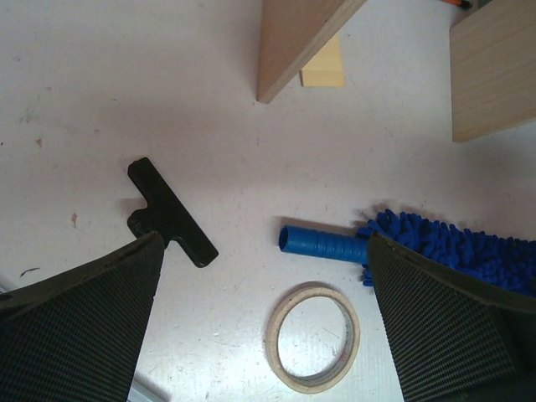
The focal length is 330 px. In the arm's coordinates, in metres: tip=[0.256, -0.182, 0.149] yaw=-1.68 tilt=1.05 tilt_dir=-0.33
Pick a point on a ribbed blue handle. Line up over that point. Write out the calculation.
Ribbed blue handle: pixel (296, 240)
Where the gripper would land: (206, 242)
Error right in the picture ≈ 0.075 m
Error up in the picture ≈ 0.002 m
Picture right, in the arm's axes = (cos(yaw), sin(yaw)) = (cos(-1.68), sin(-1.68)) = (-0.109, -0.994)
Picture up, in the arm's axes = (-sin(yaw), cos(yaw)) = (0.994, -0.109)
Move = error right · picture right + error up · picture up = 0.075 · (-0.109, -0.994) + 0.002 · (0.994, -0.109) = (-0.006, -0.075) m
New position = tip + move = (0.256, -0.182) + (-0.006, -0.075) = (0.250, -0.257) m
Length of the move = √((-0.006)² + (-0.075)²) = 0.075 m
Lined up before moving (within 0.02 m)? 0.075 ≥ 0.02, so no
